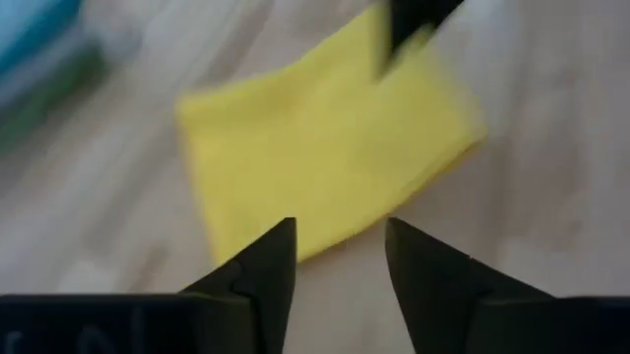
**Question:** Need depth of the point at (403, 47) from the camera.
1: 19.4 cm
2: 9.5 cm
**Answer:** 1: 19.4 cm

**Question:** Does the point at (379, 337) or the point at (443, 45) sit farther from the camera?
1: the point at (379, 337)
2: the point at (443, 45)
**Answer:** 2: the point at (443, 45)

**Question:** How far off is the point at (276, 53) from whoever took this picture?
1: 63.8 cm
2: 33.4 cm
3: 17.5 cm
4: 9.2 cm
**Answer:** 2: 33.4 cm

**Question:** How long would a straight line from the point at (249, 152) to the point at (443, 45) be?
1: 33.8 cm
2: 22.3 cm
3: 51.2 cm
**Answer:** 2: 22.3 cm

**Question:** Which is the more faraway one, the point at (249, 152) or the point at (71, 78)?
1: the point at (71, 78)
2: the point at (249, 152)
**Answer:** 1: the point at (71, 78)

